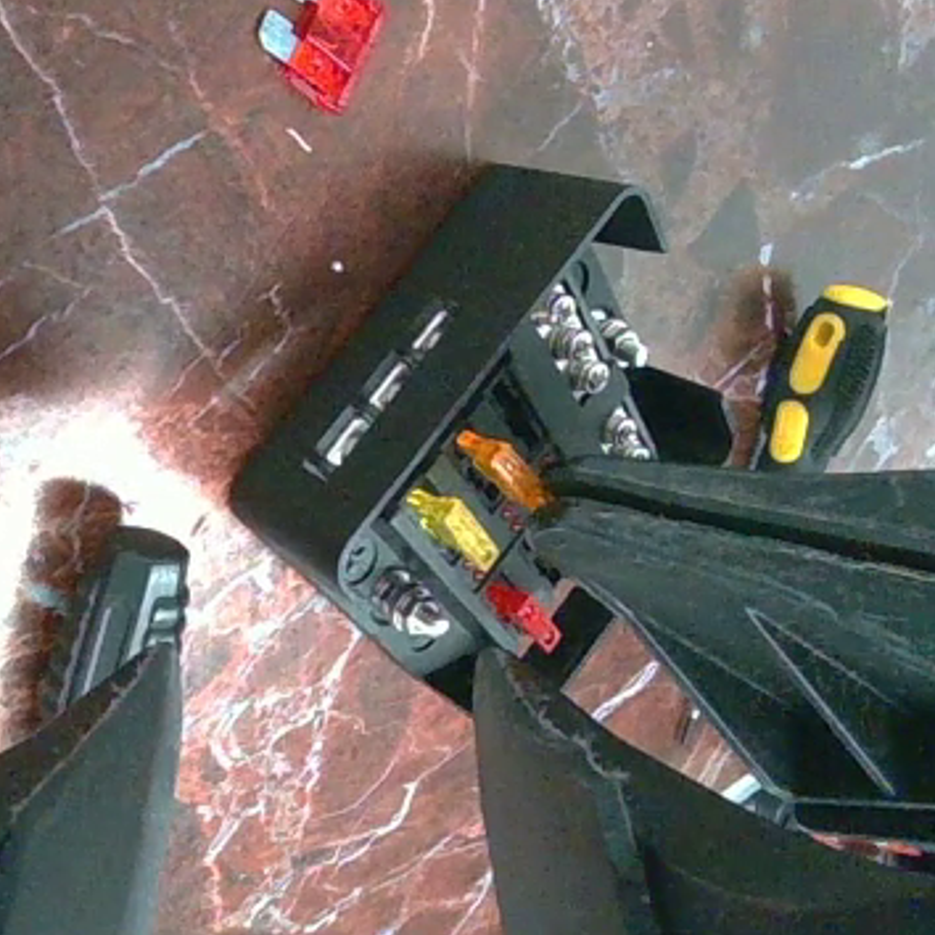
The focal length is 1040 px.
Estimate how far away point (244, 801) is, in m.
0.22
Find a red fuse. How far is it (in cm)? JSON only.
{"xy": [323, 46], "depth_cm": 16.1}
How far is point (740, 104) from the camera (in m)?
0.24
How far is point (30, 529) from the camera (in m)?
0.17
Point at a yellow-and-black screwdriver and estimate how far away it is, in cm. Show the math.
Pixel: (822, 376)
Endpoints: (775, 366), (870, 398)
Size in the image = √((870 - 775)² + (398 - 366)²) = 100 px
Physical size ≈ 2.6 cm
Distance from the camera = focal length × physical size / size in the image = 1040 × 2.6 / 100 = 27.0 cm
